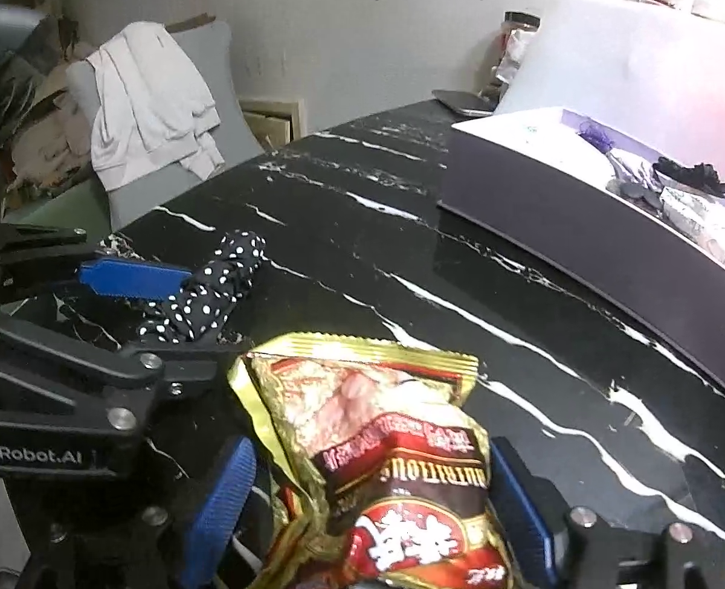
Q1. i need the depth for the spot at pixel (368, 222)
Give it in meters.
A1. The camera is 0.233 meters from the spot at pixel (368, 222).

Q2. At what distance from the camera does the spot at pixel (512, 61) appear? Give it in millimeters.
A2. Around 432 millimeters.

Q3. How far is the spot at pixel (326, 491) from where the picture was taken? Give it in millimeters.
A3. The depth is 89 millimeters.

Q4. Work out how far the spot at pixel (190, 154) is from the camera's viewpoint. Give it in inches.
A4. The spot at pixel (190, 154) sits about 31.7 inches away.

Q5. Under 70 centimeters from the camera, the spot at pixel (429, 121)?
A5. Yes

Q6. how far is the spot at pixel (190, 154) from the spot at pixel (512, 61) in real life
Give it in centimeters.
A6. I'd say 73.6 centimeters.

